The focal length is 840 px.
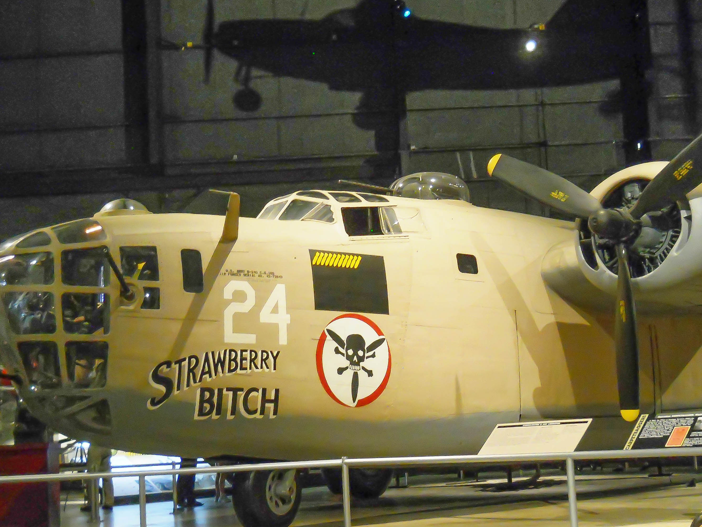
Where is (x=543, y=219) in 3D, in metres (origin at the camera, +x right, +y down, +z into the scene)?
(2.93, -0.67, 12.78)

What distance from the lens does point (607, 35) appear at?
2305 cm

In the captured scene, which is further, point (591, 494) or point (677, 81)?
point (677, 81)

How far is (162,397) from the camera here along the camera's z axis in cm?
866

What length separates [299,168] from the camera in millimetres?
22183

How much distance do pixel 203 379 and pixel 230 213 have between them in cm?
177

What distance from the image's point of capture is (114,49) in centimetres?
2263

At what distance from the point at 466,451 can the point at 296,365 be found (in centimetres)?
264

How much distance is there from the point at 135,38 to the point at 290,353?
16022 millimetres

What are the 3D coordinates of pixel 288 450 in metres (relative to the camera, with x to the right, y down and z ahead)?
(-0.70, 2.09, 9.40)

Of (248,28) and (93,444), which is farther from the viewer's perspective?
(248,28)

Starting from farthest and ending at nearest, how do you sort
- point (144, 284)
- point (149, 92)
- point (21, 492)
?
1. point (149, 92)
2. point (21, 492)
3. point (144, 284)

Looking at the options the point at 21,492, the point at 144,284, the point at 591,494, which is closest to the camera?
the point at 144,284

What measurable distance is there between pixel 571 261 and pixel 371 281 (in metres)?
2.91

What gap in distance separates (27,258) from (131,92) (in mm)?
14875

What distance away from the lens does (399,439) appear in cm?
983

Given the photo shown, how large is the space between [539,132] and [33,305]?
55.1 ft

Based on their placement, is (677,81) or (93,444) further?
(677,81)

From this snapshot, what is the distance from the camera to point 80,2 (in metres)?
22.8

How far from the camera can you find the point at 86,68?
2259 cm

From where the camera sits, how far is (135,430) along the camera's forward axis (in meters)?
8.67

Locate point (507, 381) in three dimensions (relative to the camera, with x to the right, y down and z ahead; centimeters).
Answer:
(200, 150, 1069)

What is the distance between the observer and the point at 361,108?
22643mm
